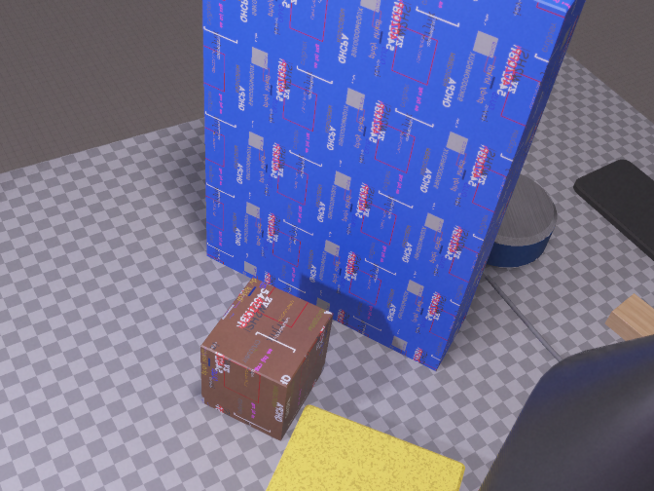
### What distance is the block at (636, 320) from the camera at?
about 58.2 cm

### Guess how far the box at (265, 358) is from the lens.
about 47.0 cm

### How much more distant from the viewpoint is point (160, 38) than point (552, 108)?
about 145.7 cm

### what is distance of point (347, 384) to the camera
about 54.0 cm

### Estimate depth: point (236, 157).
about 51.4 cm

